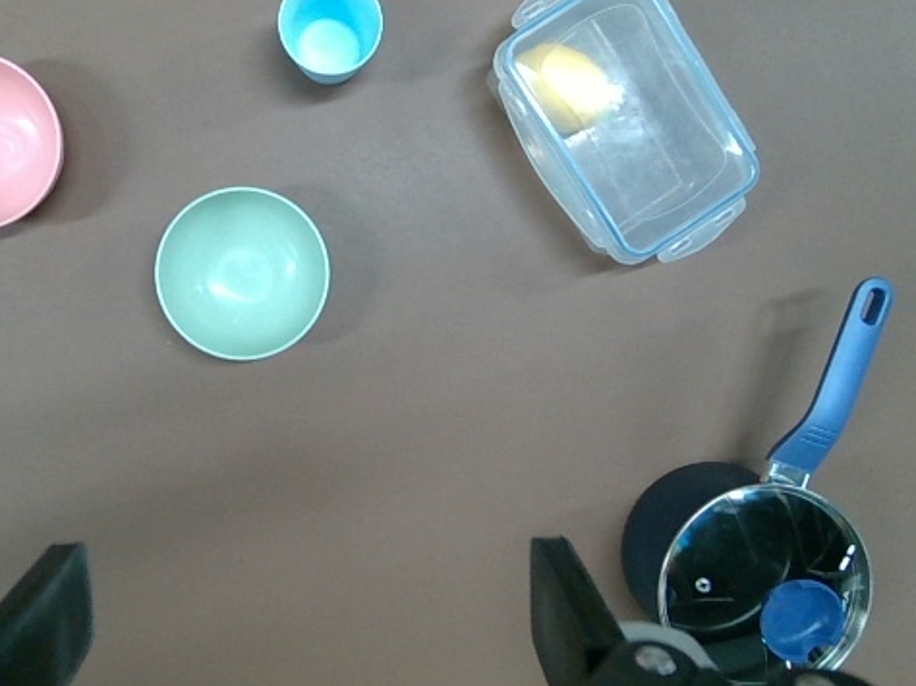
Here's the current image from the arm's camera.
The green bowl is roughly 138 millimeters across.
